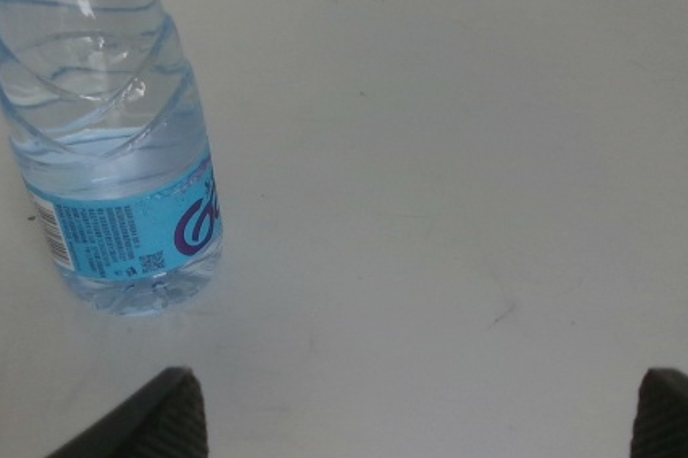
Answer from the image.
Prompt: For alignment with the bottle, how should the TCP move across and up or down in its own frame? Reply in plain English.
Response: 9.4 cm to the left and 2.7 cm up, then it's aligned.

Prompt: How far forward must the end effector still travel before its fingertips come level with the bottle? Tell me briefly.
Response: Something like 12.3 cm.

